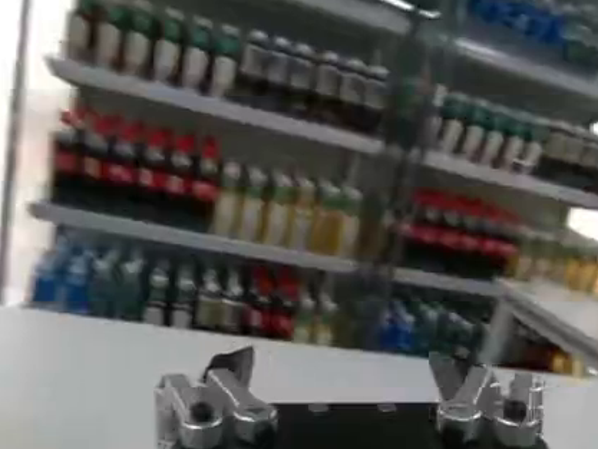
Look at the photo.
the surface at <164, 214> distance from viewpoint - 131 centimetres
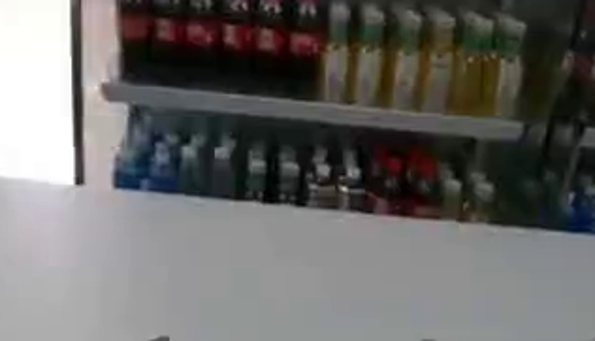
the surface at <140, 70> distance from viewpoint - 134 centimetres
